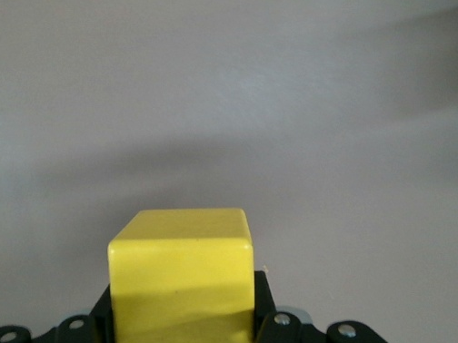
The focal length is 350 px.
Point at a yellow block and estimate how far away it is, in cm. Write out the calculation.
Pixel: (181, 263)
Edge pixels: (111, 292), (252, 289)
Size in the image = √((252 - 111)² + (292 - 289)²) = 141 px
Real size ≈ 5.0 cm
Depth = focal length × real size / size in the image = 350 × 5.0 / 141 = 12.4 cm
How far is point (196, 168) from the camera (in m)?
0.385
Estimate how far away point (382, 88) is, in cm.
37.5
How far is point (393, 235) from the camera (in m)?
0.392
